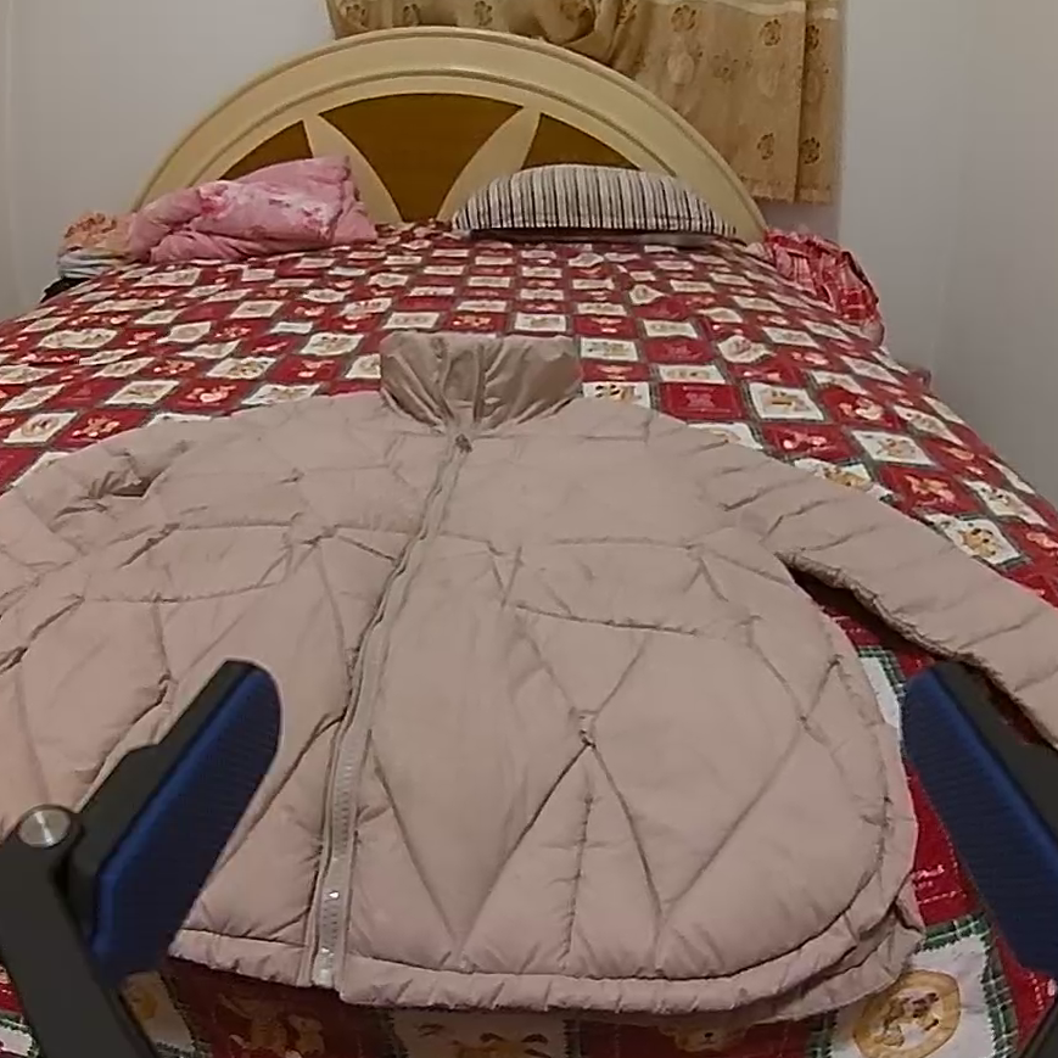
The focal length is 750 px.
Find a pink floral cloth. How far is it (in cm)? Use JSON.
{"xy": [304, 205], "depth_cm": 149.9}
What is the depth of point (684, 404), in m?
0.753
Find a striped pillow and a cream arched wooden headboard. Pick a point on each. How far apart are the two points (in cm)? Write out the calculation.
Striped pillow: pixel (555, 199), depth ≈ 156.3 cm
Cream arched wooden headboard: pixel (434, 111), depth ≈ 177.4 cm
Offset across the image ≈ 46.7 cm
Depth offset = 177.4 − 156.3 = 21.1 cm
Total distance = √(offset across the image² + depth offset²) = √(46.7² + 21.1²) = 51.2 cm
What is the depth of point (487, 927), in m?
0.195
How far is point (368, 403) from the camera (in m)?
0.687
